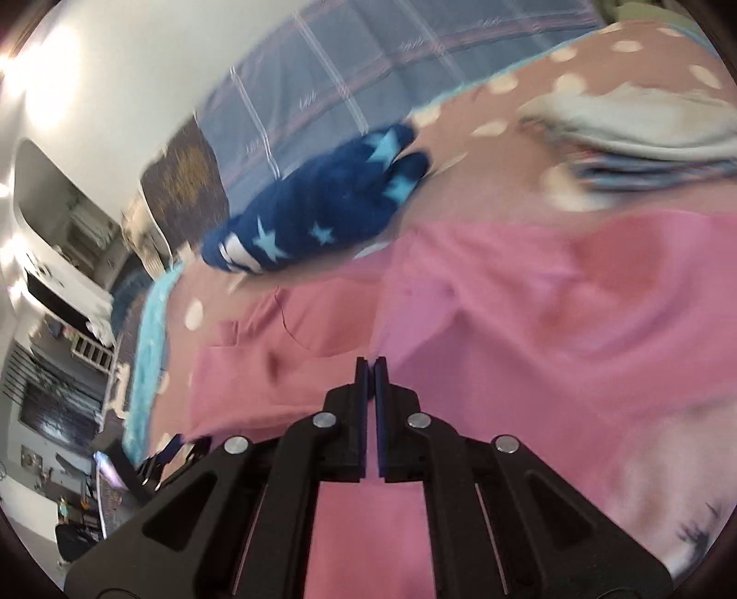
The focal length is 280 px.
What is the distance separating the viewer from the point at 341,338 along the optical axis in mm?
240

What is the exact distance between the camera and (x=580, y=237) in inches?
6.02

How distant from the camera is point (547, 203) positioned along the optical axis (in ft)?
0.613

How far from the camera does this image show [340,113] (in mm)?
692

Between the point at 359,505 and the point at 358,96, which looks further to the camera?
the point at 358,96

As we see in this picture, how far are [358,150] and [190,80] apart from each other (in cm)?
110.7

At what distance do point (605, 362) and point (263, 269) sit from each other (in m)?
0.403

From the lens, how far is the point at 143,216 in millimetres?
977

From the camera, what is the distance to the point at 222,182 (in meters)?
0.890

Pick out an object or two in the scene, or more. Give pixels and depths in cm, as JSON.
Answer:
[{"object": "pink garment", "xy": [530, 314], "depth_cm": 15.5}]

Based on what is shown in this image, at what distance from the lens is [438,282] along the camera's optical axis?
212 mm

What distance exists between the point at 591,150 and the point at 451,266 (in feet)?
0.484

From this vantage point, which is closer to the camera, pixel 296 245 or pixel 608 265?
pixel 608 265

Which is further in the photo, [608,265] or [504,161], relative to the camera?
[504,161]

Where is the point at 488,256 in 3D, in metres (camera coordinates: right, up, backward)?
(0.087, 0.026, -0.195)

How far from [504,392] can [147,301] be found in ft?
3.044

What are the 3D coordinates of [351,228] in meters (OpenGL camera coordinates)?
(-0.016, 0.059, -0.256)

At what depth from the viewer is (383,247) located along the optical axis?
0.893 feet
